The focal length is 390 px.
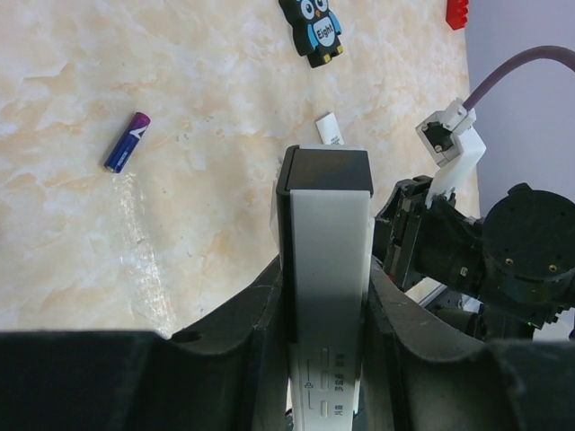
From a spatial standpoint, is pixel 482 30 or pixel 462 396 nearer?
pixel 462 396

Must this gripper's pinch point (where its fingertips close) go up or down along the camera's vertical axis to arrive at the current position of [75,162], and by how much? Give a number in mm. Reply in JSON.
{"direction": "up", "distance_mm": 52}

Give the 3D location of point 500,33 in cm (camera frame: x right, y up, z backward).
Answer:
(37.9, 32.4, -65.2)

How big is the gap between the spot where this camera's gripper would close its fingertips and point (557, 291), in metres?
0.163

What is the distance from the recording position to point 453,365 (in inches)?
1.59

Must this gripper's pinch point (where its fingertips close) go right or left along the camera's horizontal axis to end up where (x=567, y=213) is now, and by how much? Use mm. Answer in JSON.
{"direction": "right", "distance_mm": 146}

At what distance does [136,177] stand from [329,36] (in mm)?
232

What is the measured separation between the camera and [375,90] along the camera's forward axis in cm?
46.5

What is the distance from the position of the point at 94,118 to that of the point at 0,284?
110mm

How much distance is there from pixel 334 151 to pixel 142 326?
22.8 centimetres

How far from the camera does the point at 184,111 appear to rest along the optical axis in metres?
0.298

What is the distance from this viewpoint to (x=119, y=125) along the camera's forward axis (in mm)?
267

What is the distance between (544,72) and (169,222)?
2.179 feet

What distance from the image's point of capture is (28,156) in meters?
0.234

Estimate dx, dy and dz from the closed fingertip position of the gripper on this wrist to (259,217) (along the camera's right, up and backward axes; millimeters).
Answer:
(-38, 17, -198)

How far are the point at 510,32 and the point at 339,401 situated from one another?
29.22 inches

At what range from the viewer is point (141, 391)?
0.034 m

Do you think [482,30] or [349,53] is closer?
[349,53]

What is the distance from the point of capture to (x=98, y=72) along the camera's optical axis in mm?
257

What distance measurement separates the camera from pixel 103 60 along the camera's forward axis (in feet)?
0.851

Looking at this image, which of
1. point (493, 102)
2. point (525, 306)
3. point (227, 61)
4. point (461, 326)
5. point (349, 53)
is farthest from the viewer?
point (493, 102)

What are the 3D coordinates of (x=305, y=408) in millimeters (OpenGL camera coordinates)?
(6, -63, -125)

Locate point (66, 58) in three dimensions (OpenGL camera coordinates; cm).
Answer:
(-13.2, 9.5, -24.6)

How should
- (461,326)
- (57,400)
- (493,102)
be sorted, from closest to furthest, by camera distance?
(57,400), (461,326), (493,102)

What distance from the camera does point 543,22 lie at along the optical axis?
602 millimetres

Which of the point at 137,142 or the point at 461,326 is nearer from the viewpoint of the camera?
the point at 137,142

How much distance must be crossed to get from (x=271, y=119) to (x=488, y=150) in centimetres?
54.5
